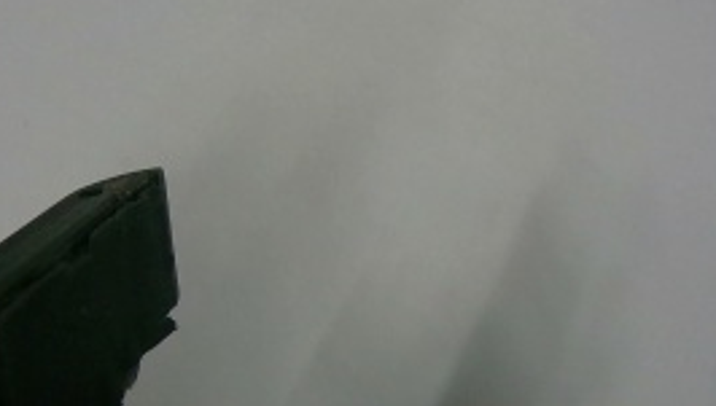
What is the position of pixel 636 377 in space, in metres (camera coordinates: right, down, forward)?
(0.072, 0.045, 0.147)

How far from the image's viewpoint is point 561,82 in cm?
18.5

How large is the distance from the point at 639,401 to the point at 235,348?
102mm

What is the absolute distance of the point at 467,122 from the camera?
0.577ft

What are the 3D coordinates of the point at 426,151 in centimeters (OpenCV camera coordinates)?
(2.0, -1.5, 17.1)

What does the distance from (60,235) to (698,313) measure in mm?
156

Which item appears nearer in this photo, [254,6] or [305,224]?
[305,224]

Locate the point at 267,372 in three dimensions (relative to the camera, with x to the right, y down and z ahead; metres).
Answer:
(-0.021, 0.040, 0.143)

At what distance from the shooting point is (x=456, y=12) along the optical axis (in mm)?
194

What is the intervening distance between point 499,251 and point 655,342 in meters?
0.05

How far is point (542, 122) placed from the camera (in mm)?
178

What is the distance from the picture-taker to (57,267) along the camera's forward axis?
0.07 meters

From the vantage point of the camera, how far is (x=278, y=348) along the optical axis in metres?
0.14

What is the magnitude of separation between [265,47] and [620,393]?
14.1 cm

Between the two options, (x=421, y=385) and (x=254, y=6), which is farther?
(x=254, y=6)

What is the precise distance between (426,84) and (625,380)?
10.1 centimetres

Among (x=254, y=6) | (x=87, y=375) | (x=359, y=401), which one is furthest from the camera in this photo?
(x=254, y=6)

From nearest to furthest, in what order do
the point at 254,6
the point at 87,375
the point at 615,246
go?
the point at 87,375, the point at 615,246, the point at 254,6

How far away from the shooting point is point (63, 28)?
0.590ft

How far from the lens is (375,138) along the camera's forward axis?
171 mm

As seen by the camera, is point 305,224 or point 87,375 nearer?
point 87,375

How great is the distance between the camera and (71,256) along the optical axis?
71 mm

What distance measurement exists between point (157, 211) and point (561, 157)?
0.13 meters
